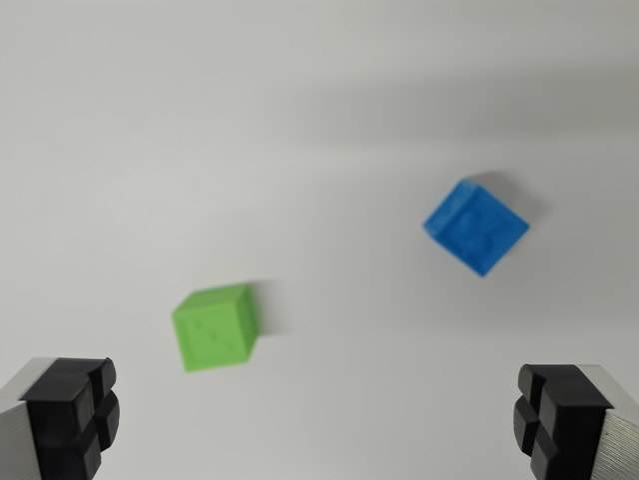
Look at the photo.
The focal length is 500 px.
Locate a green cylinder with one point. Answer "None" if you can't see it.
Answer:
None
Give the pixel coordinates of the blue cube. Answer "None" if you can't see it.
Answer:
[476, 226]
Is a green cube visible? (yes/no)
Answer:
Yes
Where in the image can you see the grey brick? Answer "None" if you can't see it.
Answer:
None
